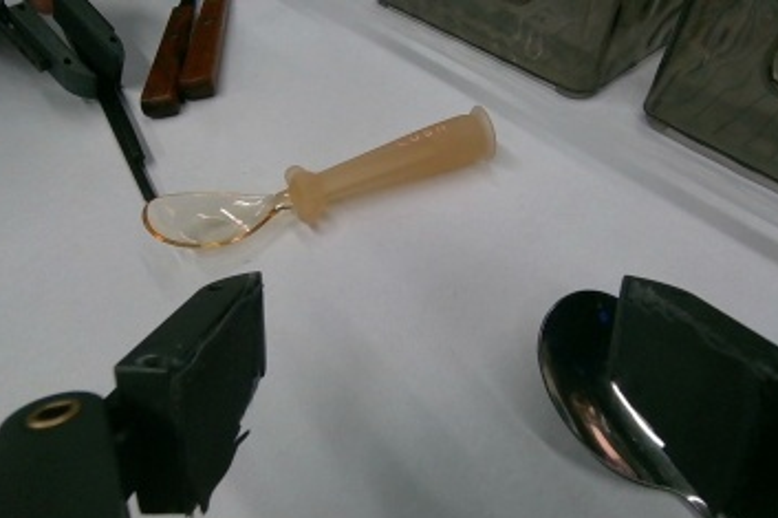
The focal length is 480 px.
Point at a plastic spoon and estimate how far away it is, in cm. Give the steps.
Position in the image: (190, 219)
Edge pixels: (154, 234), (495, 136)
Size in the image = sqrt((495 - 154)**2 + (234 - 136)**2) = 355 px
Actual size ~ 12.7 cm
Depth = focal length * actual size / size in the image = 480 * 12.7 / 355 = 17.2 cm
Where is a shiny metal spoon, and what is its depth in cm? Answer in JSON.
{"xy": [609, 426], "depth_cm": 10.9}
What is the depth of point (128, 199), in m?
0.194
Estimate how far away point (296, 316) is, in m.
0.153
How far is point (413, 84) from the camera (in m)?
0.225
